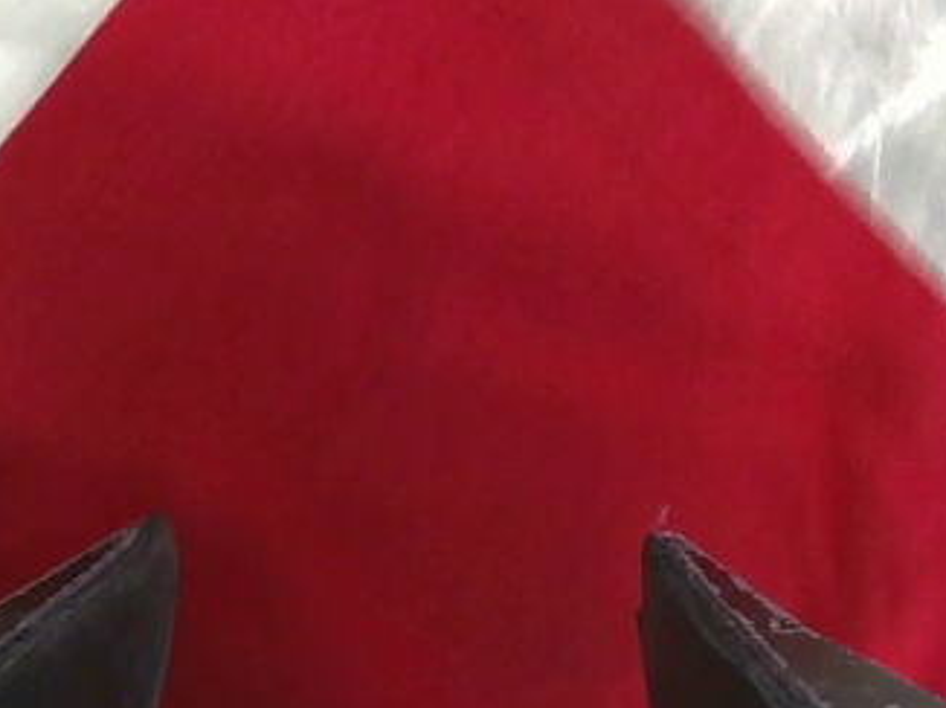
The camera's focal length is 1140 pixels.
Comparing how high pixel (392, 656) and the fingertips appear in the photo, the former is lower.
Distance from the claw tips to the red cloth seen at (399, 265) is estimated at 1.7 in.
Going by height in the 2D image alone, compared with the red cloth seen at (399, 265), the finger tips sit lower.
